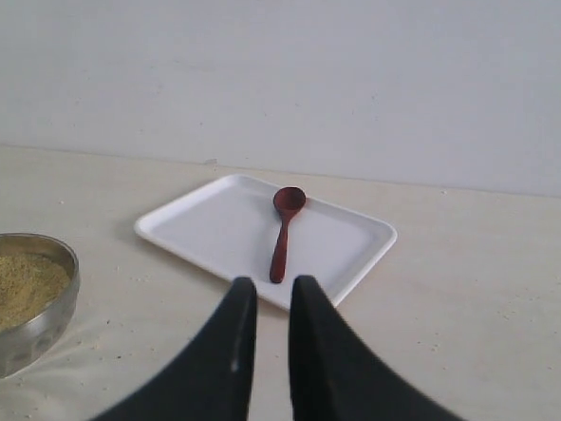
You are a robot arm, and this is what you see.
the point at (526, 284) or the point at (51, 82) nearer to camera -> It looks like the point at (526, 284) is nearer.
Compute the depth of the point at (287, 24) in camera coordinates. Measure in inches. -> 23.4 in.
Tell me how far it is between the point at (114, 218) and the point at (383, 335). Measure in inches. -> The distance is about 13.7 in.
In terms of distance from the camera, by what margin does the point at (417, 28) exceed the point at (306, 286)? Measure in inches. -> About 18.1 in.
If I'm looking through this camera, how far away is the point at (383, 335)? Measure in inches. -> Roughly 16.4 in.
